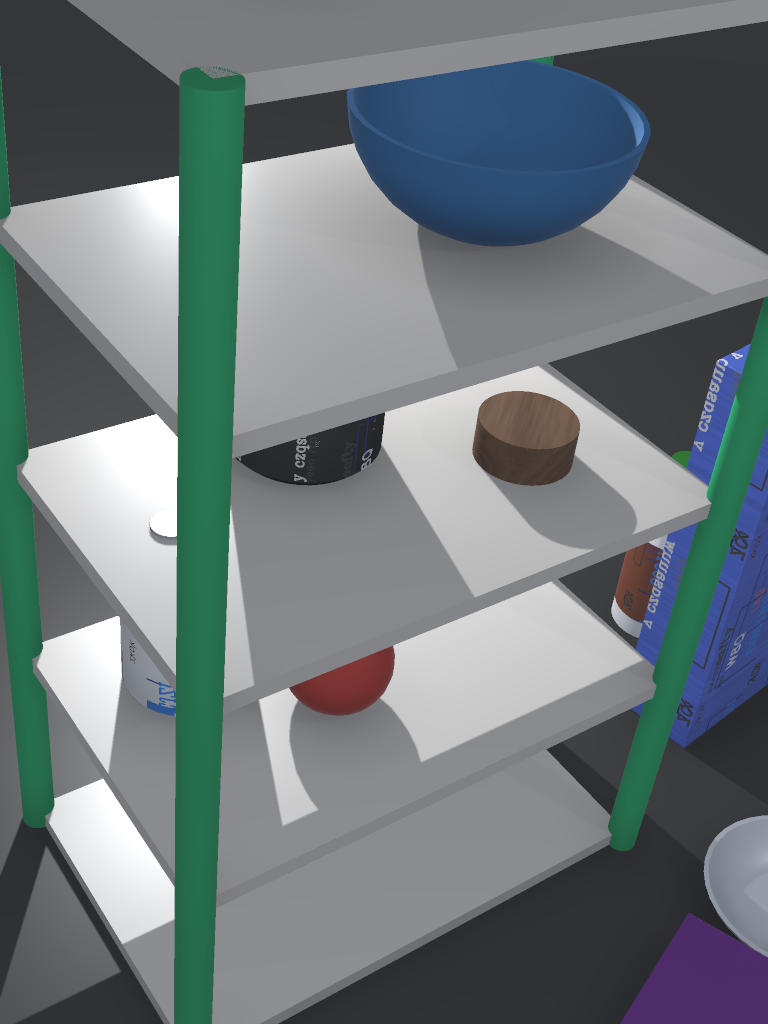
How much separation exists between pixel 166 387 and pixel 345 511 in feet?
0.619

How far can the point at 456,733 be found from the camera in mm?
777

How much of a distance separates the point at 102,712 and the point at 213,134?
420mm

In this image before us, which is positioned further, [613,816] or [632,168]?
[613,816]

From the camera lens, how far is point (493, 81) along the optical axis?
0.701 meters

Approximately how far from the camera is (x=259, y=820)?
2.350 ft

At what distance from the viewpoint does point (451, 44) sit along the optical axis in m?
0.469

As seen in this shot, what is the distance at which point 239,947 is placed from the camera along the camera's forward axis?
813 mm

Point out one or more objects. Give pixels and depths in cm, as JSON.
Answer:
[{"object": "bowl", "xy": [498, 134], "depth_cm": 70.6}]

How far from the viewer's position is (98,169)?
1.629 meters

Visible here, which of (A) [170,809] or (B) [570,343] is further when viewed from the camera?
(A) [170,809]

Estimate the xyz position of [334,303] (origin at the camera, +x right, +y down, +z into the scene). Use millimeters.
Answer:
(-21, -89, 596)

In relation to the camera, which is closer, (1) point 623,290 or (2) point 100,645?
(1) point 623,290

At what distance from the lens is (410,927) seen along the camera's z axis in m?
0.835

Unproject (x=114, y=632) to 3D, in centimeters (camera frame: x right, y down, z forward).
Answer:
(-15.7, 7.0, 81.5)

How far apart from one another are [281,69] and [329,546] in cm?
29.0

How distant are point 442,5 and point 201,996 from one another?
484 mm

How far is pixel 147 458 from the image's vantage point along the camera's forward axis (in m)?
0.724
